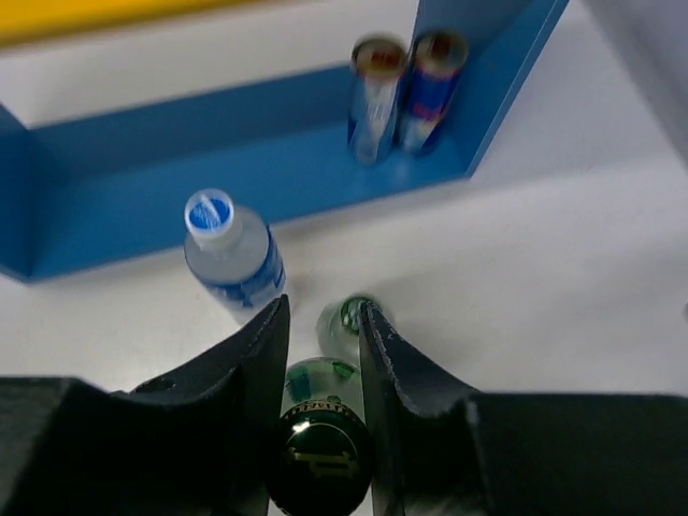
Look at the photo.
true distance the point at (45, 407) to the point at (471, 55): 45.5 centimeters
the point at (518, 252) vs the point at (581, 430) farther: the point at (518, 252)
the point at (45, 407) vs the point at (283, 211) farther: the point at (283, 211)
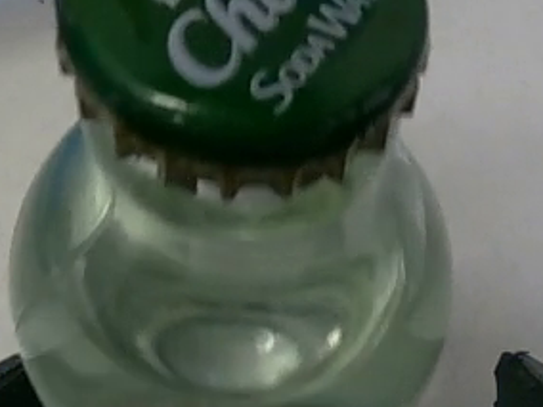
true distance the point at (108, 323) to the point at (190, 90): 4.6 centimeters
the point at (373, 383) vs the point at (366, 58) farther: the point at (373, 383)
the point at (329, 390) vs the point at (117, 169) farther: the point at (329, 390)
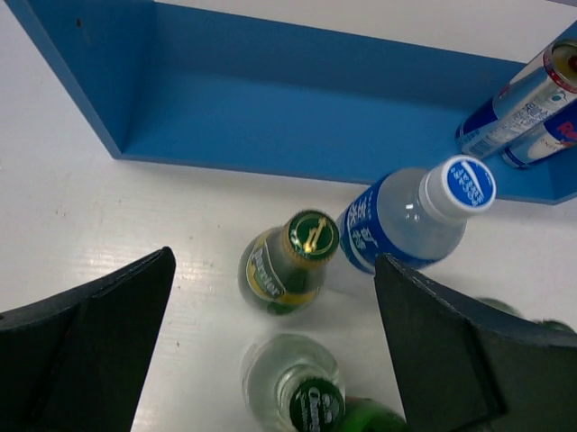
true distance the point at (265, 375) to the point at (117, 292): 13.1 centimeters
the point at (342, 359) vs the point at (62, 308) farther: the point at (342, 359)
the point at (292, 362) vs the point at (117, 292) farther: the point at (292, 362)
